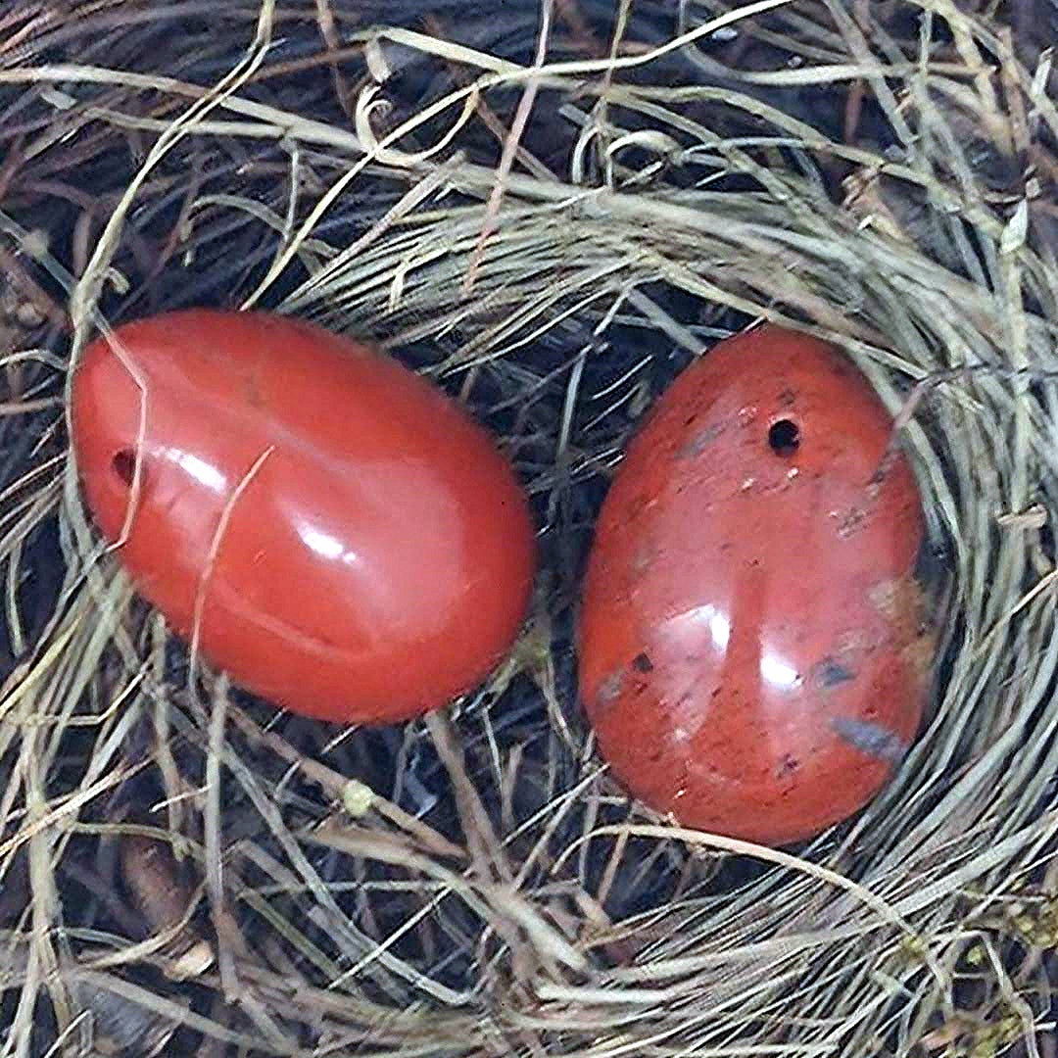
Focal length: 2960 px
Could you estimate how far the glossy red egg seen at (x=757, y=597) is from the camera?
24.1 cm
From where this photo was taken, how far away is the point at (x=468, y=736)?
27.4 cm
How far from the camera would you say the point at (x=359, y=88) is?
26.1 cm
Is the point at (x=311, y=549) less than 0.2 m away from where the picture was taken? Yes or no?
no
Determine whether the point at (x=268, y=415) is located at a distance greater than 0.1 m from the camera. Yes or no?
yes
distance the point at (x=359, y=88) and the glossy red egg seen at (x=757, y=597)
5.9 cm
